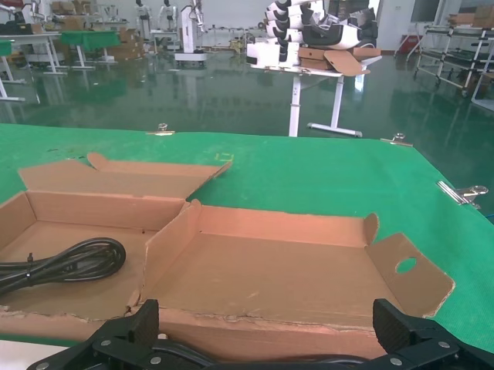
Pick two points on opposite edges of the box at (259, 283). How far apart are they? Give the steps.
Real span: about 25.6 cm
Endpoints: (145, 275), (445, 298)
Span in the image = sqrt((445 - 145)^2 + (298 - 275)^2) = 301 px
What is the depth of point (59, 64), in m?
4.732
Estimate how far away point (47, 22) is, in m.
4.516
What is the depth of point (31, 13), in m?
4.343
